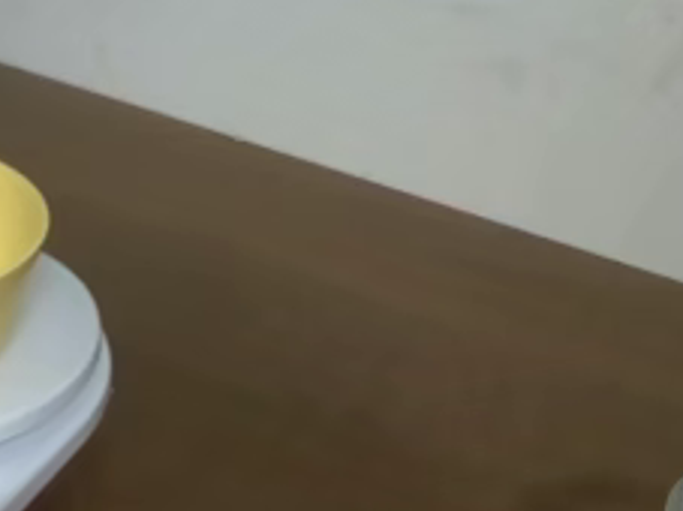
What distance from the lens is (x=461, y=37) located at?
0.59m

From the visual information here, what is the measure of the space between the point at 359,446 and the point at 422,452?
2.7cm

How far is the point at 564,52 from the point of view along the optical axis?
0.58 meters

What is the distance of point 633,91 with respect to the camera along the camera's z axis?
1.881 feet

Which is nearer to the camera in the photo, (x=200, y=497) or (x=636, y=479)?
(x=200, y=497)

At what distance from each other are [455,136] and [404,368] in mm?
208

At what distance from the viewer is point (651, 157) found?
0.58m

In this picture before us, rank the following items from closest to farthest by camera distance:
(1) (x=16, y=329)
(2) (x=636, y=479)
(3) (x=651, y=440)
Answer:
(1) (x=16, y=329)
(2) (x=636, y=479)
(3) (x=651, y=440)

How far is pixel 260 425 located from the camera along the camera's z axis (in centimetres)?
40.2

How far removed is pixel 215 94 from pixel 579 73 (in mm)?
238

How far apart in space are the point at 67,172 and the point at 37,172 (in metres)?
0.02

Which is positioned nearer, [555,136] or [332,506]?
[332,506]

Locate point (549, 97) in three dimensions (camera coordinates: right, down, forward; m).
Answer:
(0.127, -0.096, 0.590)

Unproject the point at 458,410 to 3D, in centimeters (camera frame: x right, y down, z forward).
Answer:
(5.4, 7.0, 43.8)

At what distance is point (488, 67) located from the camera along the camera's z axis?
594 millimetres

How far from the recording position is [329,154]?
0.65 m

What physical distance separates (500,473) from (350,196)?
259mm

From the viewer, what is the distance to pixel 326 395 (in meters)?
0.43

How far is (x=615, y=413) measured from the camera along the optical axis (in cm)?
46.1

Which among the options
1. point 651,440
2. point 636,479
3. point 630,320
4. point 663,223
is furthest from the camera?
point 663,223

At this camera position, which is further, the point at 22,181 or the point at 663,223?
the point at 663,223

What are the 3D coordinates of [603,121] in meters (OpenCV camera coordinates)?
(0.160, -0.081, 0.586)

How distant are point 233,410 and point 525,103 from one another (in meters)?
0.29
